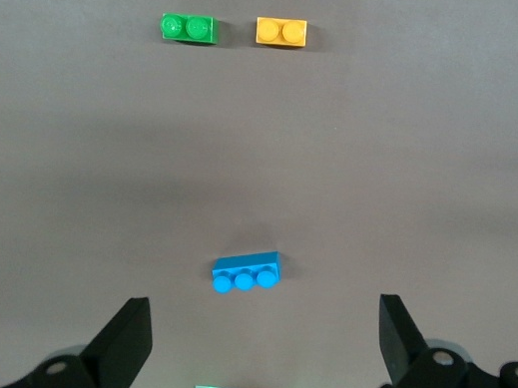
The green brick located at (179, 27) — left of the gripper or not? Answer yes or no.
yes

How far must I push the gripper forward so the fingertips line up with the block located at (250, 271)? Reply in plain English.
37.4 centimeters.

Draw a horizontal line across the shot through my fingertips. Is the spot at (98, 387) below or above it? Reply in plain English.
In the shot, the spot at (98, 387) is below the fingertips.

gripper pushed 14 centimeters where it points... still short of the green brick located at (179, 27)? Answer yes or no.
yes

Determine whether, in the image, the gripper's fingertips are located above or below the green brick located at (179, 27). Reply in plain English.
In the image, the gripper's fingertips are below the green brick located at (179, 27).

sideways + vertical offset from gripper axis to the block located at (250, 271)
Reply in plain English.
It's 4.9 centimeters to the left and 13.4 centimeters down in the gripper's frame.

